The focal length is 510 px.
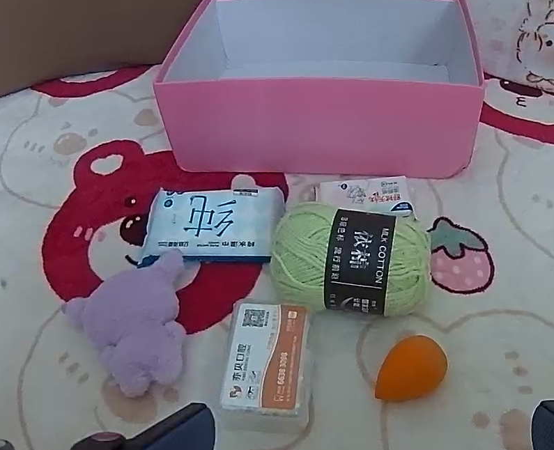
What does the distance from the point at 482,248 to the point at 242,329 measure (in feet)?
0.65

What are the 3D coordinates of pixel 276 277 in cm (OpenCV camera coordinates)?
(-0.1, 3.6, 36.2)

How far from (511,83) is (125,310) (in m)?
0.48

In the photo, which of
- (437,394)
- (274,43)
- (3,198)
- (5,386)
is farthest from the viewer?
(274,43)

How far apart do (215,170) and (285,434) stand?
262mm

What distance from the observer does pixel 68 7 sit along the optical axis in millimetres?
592

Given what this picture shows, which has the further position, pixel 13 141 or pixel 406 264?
pixel 13 141

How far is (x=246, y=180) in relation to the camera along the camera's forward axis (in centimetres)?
48.0

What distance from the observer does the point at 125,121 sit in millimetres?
574

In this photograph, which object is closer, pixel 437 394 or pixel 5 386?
pixel 437 394

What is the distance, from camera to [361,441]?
29.9 cm

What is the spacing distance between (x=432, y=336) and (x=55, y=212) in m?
0.38

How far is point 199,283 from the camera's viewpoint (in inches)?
15.76

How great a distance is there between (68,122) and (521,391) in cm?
56.2

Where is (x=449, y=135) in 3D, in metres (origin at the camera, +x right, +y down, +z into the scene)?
(0.142, -0.078, 0.416)

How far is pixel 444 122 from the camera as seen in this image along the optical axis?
40.9cm

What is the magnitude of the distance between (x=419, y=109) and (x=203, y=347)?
0.25m

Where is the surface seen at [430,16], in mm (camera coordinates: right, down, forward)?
(161, -237, 529)

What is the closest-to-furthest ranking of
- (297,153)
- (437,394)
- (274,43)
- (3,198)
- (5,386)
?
(437,394) → (5,386) → (297,153) → (3,198) → (274,43)

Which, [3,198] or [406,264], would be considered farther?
[3,198]

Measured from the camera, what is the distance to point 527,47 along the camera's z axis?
0.52 metres

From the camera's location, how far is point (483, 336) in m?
0.33

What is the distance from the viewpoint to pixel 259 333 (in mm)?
335
